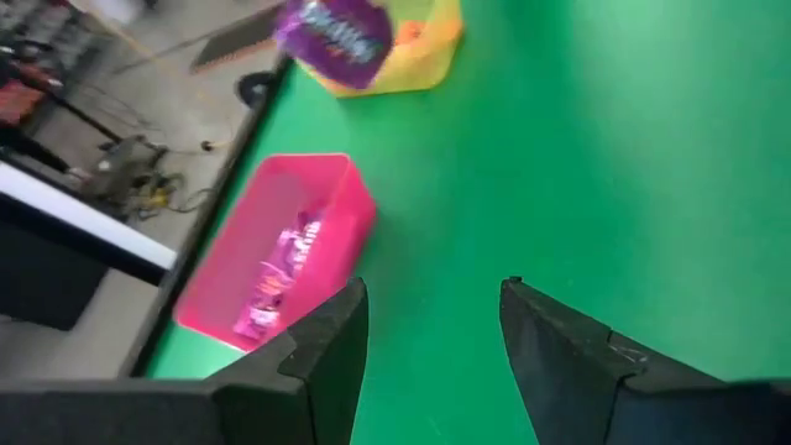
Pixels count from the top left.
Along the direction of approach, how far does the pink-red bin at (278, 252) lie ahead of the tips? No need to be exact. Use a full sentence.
The approach-axis offset between the TCP and the pink-red bin at (278, 252) is 29 cm.
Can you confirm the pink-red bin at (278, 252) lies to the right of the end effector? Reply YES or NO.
NO
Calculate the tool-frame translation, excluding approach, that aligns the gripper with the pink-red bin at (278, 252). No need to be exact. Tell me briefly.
It's 14 cm left and 11 cm down.
